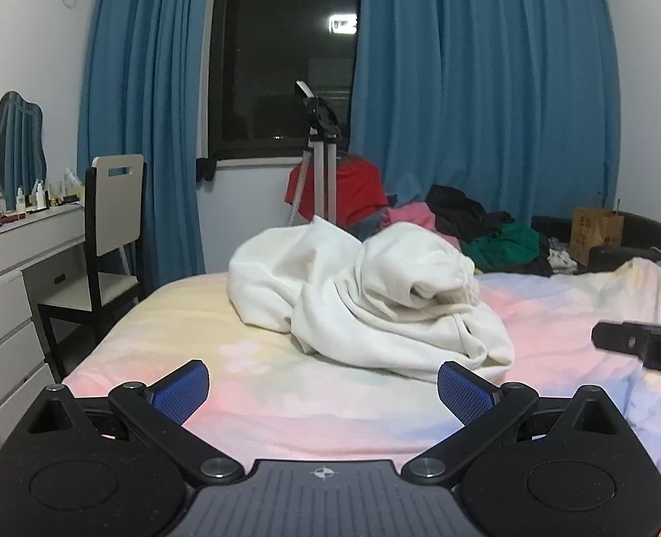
**From where this photo was taken, how far away is the bed at 273,404? Tell me briefly.**
The camera depth at the bed at 273,404 is 36.7cm.

**Using depth, how far is the bed at 273,404 from the crumpled white garment at 368,299? Use a full sentence.**
Between the bed at 273,404 and the crumpled white garment at 368,299, the distance is 18.5cm.

**How much further away from here is the crumpled white garment at 368,299 than the spot at 546,469? Use a full sentence.**
The additional distance from the camera to the crumpled white garment at 368,299, beyond the spot at 546,469, is 41.5cm.

**Range to the spot at 52,444? Use a full sentence.**
Relative to the camera, the spot at 52,444 sits at a depth of 5.4cm.

**what is distance between the spot at 371,313 and the spot at 230,125
Use a full sentence.**
Measured point to point, the spot at 371,313 and the spot at 230,125 are 166.1cm apart.

